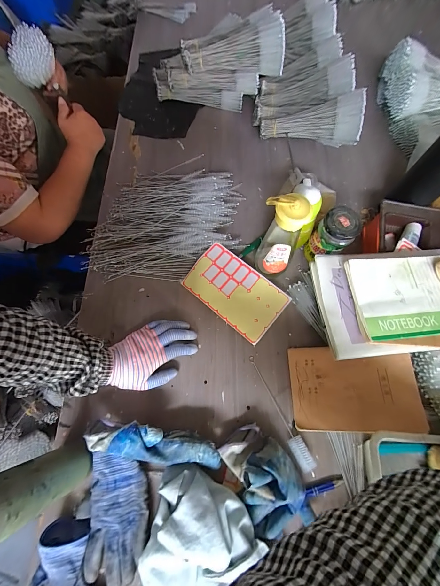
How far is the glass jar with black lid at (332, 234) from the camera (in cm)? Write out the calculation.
Endpoints: (355, 211), (308, 261)
True size ≈ 13.6 cm
Size in pixels = √((355 - 308)² + (261 - 211)²) = 69 px
Focal length ≈ 250 px
Depth = focal length × true size / size in pixels = 250 × 13.6 / 69 = 49.3 cm
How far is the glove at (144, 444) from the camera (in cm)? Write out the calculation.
Endpoints: (85, 431), (220, 458)
True size ≈ 22.6 cm
Size in pixels = √((220 - 85)² + (458 - 431)²) = 138 px
Depth = focal length × true size / size in pixels = 250 × 22.6 / 138 = 40.9 cm
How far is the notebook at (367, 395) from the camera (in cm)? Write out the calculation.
Endpoints: (291, 390), (418, 390)
True size ≈ 22.2 cm
Size in pixels = 418 - 291 = 127 px
Depth = focal length × true size / size in pixels = 250 × 22.2 / 127 = 43.7 cm
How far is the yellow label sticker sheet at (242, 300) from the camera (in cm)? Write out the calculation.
Endpoints: (196, 262), (273, 323)
True size ≈ 20.3 cm
Size in pixels = √((273 - 196)² + (323 - 262)²) = 98 px
Depth = focal length × true size / size in pixels = 250 × 20.3 / 98 = 51.8 cm
